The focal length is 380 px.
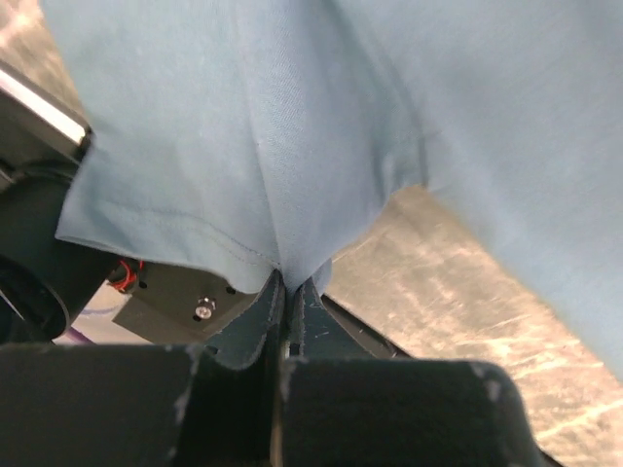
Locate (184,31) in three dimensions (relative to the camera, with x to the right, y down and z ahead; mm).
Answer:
(-50, -81, 149)

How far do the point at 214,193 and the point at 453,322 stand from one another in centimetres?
16.2

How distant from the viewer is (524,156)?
16.4cm

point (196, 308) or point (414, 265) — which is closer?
point (414, 265)

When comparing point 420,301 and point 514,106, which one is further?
point 420,301

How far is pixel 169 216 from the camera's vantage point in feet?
0.67

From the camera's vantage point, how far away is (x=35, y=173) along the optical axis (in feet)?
0.60

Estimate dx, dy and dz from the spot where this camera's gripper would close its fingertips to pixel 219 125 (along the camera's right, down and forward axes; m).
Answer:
(-0.035, -0.067, 0.021)

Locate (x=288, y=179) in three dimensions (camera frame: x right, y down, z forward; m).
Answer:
(-0.007, -0.020, 0.133)

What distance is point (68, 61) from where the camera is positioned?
16.4 centimetres

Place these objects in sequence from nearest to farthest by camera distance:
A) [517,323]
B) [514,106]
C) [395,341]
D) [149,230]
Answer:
[514,106] → [149,230] → [517,323] → [395,341]

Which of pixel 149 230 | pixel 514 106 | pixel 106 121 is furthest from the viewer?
pixel 149 230

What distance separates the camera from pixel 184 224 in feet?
0.68

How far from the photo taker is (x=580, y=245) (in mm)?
188

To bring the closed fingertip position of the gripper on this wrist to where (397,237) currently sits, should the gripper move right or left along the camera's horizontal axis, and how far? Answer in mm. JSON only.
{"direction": "right", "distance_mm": 52}

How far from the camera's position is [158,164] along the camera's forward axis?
0.19 m

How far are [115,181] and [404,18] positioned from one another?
155 millimetres

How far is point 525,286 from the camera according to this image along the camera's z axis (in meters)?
0.21

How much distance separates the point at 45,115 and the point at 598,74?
0.24 metres

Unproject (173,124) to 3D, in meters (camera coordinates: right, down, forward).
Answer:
(-0.063, -0.051, 0.174)

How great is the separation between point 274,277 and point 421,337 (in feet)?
0.49

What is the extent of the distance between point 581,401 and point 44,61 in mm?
381

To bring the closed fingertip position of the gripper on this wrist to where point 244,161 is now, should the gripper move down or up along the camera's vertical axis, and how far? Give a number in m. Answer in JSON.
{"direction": "up", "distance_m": 0.052}

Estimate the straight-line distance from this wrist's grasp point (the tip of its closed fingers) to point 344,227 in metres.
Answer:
0.03

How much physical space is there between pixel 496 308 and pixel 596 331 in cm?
6.1

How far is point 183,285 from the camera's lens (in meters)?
0.23

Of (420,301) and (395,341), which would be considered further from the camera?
(395,341)
